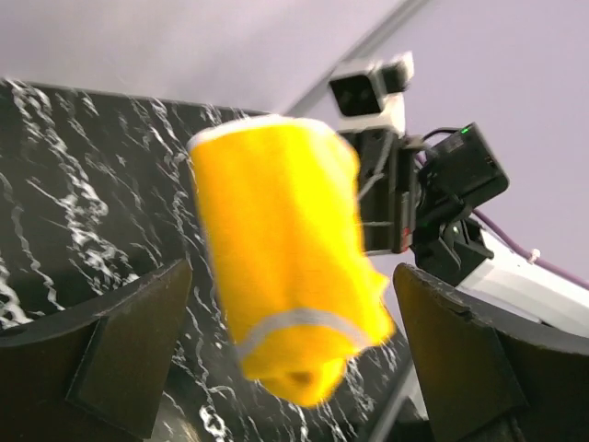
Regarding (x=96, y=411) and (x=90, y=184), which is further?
(x=90, y=184)

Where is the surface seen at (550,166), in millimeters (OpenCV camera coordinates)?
(518, -118, 722)

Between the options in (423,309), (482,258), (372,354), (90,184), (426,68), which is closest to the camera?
(423,309)

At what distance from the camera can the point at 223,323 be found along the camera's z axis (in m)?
0.528

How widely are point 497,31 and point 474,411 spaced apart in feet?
2.852

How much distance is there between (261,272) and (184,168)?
509mm

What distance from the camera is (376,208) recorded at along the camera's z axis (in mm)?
279

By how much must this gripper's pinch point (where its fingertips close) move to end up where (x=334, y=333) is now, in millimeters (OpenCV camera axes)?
(20, 31, 15)

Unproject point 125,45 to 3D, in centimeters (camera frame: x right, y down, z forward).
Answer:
(-25.2, -26.4, 52.5)

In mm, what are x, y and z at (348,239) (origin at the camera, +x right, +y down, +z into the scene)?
(26, 8, 176)

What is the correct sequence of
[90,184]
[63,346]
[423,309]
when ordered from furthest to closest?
[90,184] → [423,309] → [63,346]

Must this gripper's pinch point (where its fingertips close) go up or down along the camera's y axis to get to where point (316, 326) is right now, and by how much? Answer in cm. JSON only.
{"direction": "down", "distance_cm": 2.8}

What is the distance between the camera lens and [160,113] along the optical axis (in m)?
0.655

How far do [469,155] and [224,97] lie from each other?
611 mm

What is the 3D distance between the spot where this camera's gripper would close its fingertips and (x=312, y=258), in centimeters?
2.2

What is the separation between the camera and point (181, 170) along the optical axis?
62.2 centimetres

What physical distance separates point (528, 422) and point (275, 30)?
72.8 cm

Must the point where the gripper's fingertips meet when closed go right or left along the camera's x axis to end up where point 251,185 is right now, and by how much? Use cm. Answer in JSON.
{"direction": "left", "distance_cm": 2.0}

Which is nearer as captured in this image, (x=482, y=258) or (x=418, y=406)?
(x=482, y=258)

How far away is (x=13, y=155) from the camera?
429mm

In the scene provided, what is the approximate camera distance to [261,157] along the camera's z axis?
0.175 metres

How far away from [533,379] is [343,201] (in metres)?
0.127

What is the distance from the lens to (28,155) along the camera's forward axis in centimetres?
44.3

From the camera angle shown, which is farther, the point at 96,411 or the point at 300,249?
the point at 300,249

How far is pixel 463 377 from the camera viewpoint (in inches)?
3.53

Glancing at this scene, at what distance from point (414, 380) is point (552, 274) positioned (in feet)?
1.752

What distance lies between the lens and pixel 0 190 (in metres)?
0.400
